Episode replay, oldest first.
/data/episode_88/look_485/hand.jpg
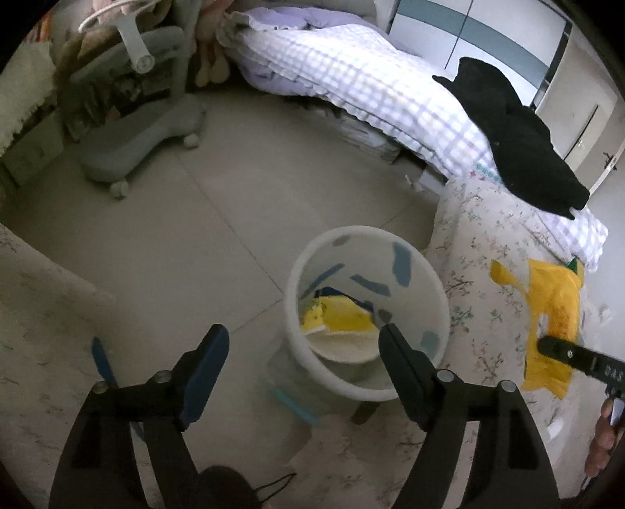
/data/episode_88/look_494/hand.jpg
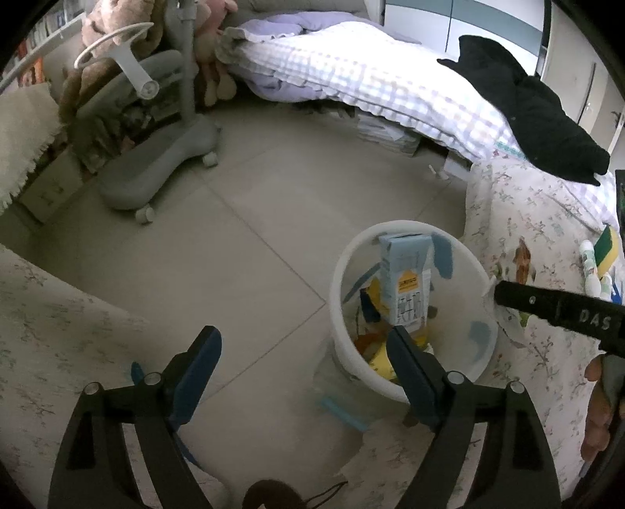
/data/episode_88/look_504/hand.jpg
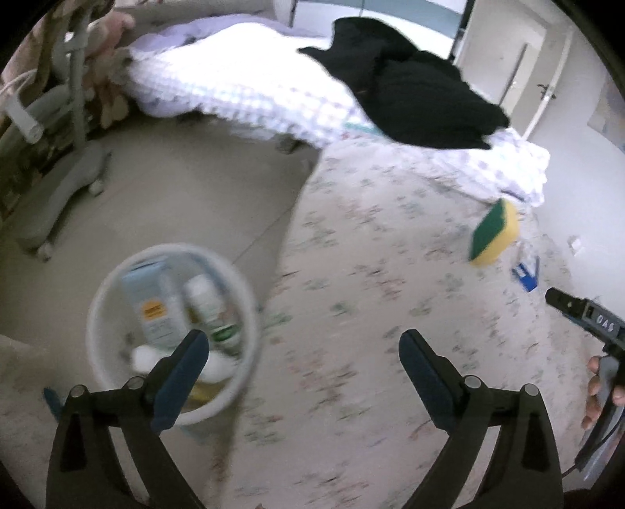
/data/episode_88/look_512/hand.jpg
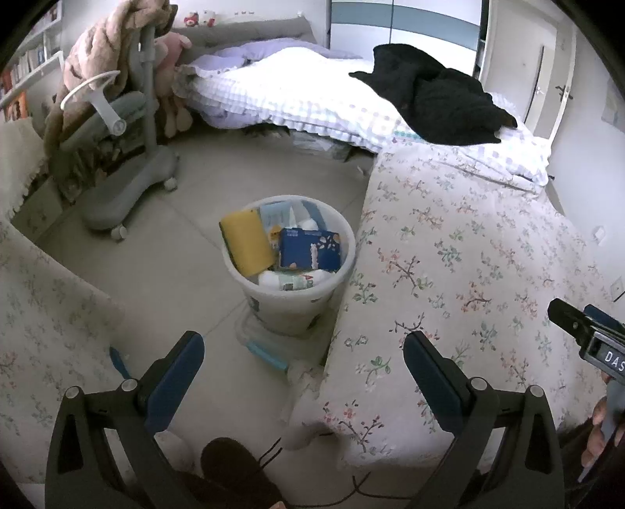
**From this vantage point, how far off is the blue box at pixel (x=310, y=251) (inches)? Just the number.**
13.7

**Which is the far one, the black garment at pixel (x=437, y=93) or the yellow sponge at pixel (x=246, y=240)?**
black garment

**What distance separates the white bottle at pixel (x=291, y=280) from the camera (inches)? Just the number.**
12.9

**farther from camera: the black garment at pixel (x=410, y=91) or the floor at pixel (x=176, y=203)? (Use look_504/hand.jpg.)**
floor

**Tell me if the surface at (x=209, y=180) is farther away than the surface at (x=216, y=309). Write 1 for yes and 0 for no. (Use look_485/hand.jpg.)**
1

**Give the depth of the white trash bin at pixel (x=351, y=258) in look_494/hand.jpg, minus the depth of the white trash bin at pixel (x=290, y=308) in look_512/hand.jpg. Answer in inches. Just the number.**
-3.6

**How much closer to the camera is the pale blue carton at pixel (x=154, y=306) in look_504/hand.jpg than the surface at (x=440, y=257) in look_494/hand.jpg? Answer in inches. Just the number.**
1.9

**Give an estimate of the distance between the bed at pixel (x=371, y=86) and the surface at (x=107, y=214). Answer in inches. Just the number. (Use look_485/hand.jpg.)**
34.9

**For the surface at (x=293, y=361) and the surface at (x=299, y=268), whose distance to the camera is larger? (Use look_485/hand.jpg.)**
surface at (x=293, y=361)

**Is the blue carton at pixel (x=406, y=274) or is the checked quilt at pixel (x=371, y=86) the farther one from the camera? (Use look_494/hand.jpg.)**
checked quilt

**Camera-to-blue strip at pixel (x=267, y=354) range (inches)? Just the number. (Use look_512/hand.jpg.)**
16.1

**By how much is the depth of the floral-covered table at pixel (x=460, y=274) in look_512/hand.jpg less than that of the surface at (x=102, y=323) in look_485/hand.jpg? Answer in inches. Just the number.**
5.5

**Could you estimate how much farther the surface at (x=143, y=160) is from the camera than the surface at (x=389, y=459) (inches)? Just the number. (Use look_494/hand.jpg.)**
19.5

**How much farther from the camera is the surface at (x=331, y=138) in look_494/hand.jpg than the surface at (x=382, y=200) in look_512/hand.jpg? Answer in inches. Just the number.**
20.2

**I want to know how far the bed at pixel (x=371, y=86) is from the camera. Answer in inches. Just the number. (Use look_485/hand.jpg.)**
20.7

